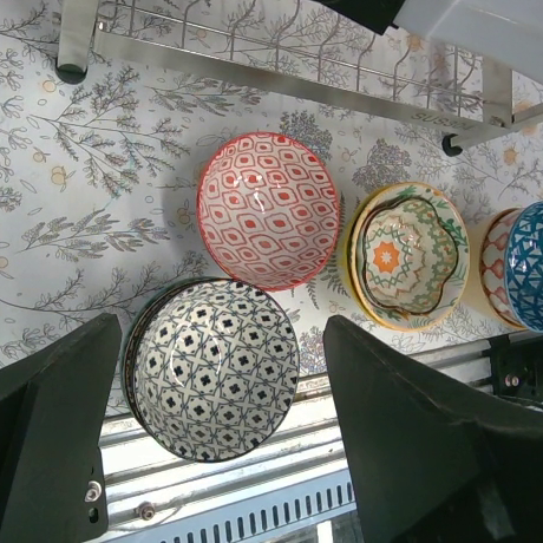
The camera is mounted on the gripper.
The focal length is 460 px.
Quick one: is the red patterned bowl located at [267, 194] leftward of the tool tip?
No.
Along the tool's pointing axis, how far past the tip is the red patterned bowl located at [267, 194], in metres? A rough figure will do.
Around 0.21 metres.
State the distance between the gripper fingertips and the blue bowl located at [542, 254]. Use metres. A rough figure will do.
Around 0.43 metres.
